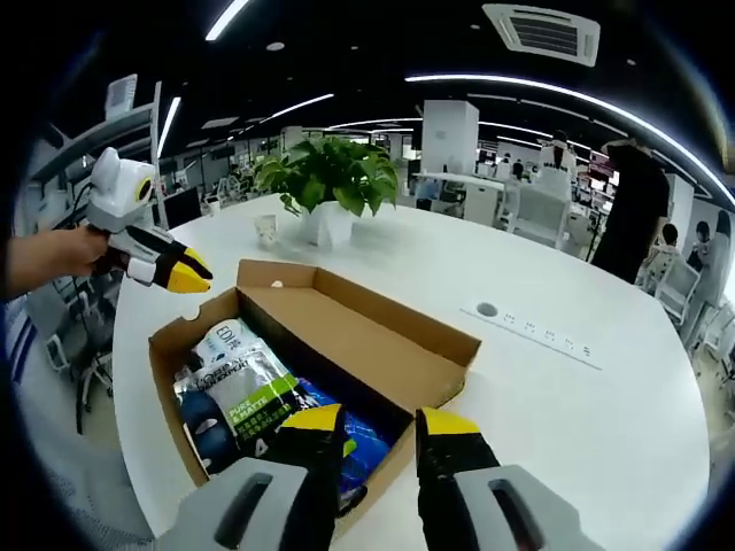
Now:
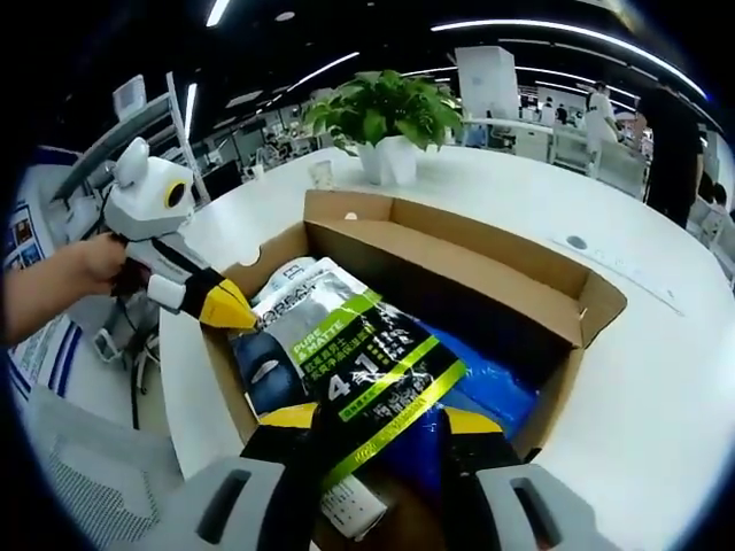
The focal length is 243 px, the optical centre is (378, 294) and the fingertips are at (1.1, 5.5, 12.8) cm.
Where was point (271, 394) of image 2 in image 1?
[212, 445]
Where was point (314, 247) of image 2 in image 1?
[243, 310]
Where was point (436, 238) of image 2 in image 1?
[349, 309]
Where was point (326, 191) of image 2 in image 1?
[258, 259]
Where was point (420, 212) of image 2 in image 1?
[337, 284]
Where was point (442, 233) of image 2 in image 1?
[354, 305]
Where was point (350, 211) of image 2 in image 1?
[277, 279]
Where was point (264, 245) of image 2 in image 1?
[203, 305]
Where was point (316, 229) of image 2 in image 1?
[245, 297]
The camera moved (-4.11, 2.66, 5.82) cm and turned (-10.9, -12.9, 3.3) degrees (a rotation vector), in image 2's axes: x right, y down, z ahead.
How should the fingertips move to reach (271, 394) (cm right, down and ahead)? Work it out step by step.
Match in image 1: (212, 445)
Lens distortion: too large to triangulate
Estimated depth ≈ 13.5 cm
Right of the camera ≈ -6.8 cm
Down from the camera ≈ 6.3 cm
From the fingertips = (right, down, depth) - fingertips = (-6.8, 6.3, 13.5) - (1.1, 5.5, 12.8) = (-7.9, 0.8, 0.7) cm
Would closing now pinch that exact spot? no
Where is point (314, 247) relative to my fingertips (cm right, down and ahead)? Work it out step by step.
Match in image 1: (243, 310)
Lens distortion: too large to triangulate
Estimated depth ≈ 27.4 cm
Right of the camera ≈ -7.6 cm
Down from the camera ≈ -5.6 cm
From the fingertips = (right, down, depth) - fingertips = (-7.6, -5.6, 27.4) - (1.1, 5.5, 12.8) = (-8.7, -11.1, 14.6) cm
Would closing now pinch that exact spot? no
